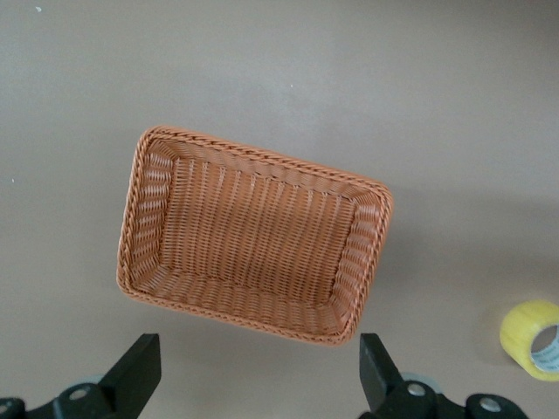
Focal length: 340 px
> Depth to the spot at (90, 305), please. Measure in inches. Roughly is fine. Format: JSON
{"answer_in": 21}
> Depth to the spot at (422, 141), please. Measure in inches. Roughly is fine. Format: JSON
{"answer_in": 19}
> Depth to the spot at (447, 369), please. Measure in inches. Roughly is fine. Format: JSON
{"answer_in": 22}
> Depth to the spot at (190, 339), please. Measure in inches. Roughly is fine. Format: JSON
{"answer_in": 21}
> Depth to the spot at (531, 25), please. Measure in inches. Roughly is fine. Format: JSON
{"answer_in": 18}
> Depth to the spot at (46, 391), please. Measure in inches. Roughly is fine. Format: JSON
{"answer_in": 22}
